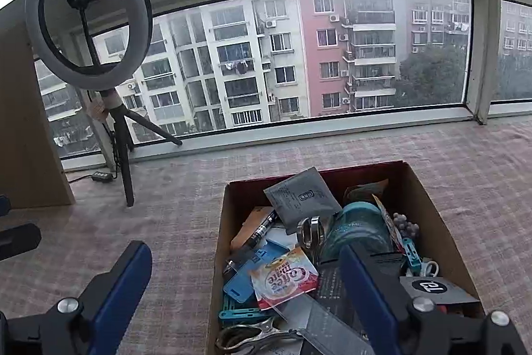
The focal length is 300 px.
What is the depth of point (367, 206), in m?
0.332
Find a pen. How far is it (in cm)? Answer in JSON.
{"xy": [263, 228], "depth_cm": 34.4}
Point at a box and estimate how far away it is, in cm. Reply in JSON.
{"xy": [214, 326], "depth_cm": 24.5}
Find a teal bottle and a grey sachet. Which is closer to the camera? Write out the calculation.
Teal bottle: at (354, 229), depth ≈ 27.6 cm
Grey sachet: at (303, 198), depth ≈ 35.9 cm
Comparison: 27.6 < 35.9
Closer to the camera: teal bottle
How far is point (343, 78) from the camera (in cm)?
58.8
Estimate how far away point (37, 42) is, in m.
0.399
